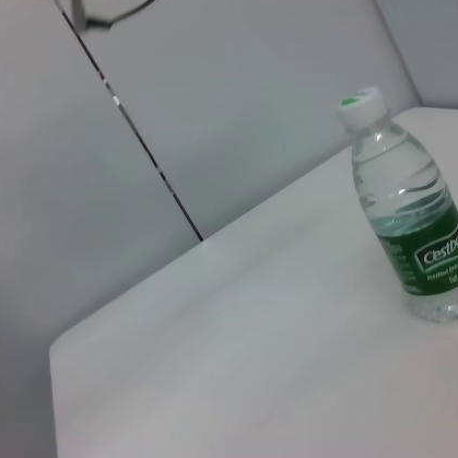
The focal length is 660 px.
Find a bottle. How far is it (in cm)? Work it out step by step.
Position in the image: (408, 206)
Edge pixels: (370, 224), (447, 187)
Size in the image = √((447 − 370)² + (224 − 187)²) = 85 px
Physical size ≈ 5.8 cm
Depth = focal length × physical size / size in the image = 660 × 5.8 / 85 = 45.0 cm
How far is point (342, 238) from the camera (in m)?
0.69
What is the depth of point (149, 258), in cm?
90.5
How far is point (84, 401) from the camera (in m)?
0.67
